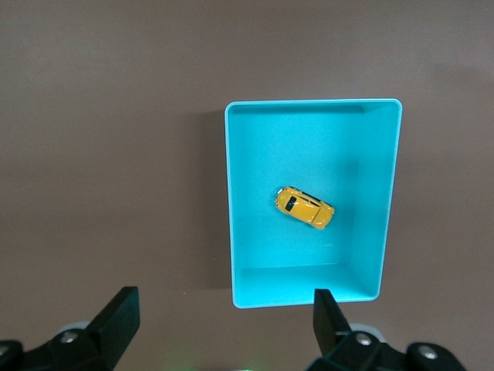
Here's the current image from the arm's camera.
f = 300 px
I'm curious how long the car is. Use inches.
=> Roughly 4 inches.
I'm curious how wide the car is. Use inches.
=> Roughly 2 inches.
